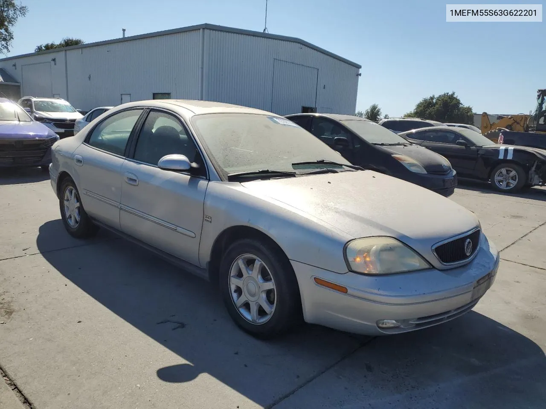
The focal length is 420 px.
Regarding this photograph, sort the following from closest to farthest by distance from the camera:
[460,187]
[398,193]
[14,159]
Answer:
[398,193] → [14,159] → [460,187]

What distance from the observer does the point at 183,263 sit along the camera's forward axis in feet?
11.1

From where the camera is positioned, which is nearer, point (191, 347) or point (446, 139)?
point (191, 347)

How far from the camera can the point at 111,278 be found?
12.6 ft

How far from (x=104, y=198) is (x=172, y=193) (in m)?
1.09

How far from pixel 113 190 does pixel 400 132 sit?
34.5ft

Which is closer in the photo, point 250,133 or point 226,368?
point 226,368

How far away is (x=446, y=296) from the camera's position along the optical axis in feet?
8.16

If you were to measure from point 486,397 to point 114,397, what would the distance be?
2088mm

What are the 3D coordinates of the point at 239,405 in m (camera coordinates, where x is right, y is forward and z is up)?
(-0.18, 2.26, -1.08)

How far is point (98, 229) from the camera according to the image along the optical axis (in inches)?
189

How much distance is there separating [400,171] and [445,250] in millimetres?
4308

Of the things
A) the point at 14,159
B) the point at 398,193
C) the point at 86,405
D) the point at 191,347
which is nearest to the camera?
the point at 86,405

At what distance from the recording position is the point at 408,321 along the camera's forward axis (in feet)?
8.04

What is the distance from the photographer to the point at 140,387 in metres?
2.35

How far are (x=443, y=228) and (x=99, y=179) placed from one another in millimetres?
3158

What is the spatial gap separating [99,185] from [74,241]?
1006mm

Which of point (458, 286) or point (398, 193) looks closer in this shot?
point (458, 286)

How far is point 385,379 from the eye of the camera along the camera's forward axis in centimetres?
255

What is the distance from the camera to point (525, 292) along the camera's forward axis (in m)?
3.98

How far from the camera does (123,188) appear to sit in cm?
380

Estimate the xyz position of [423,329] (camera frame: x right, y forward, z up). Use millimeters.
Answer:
(1135, 3180, -945)

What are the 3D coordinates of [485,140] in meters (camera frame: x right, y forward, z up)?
(5.42, 10.76, 1.64)
